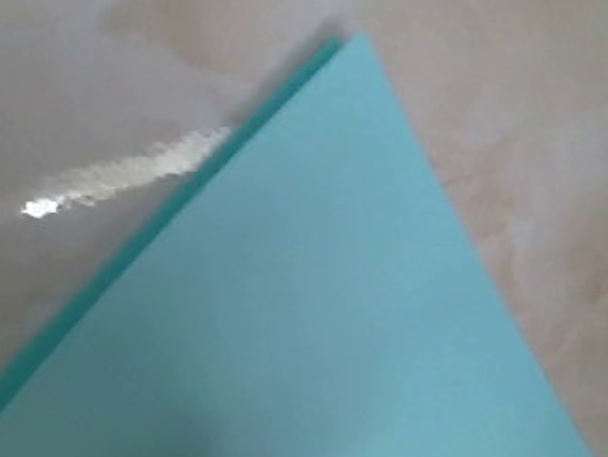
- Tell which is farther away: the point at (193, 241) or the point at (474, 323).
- The point at (474, 323).
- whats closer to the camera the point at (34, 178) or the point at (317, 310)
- The point at (34, 178).
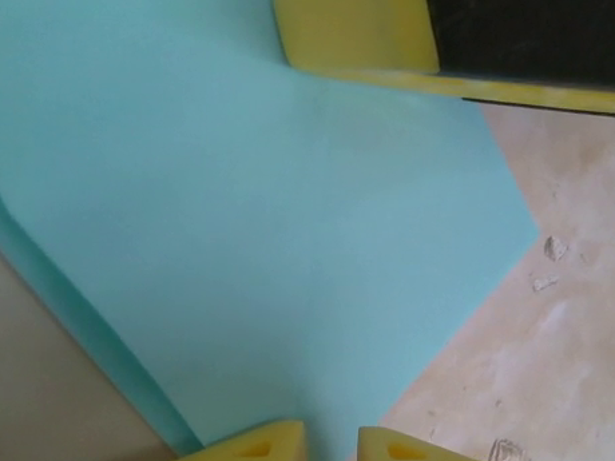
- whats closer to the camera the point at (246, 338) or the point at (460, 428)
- The point at (246, 338).
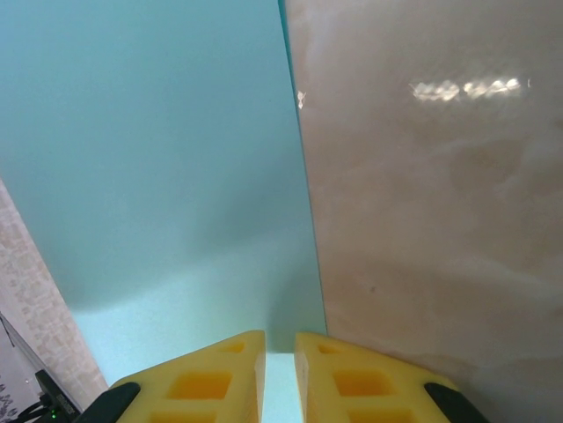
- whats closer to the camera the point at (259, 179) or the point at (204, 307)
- The point at (259, 179).
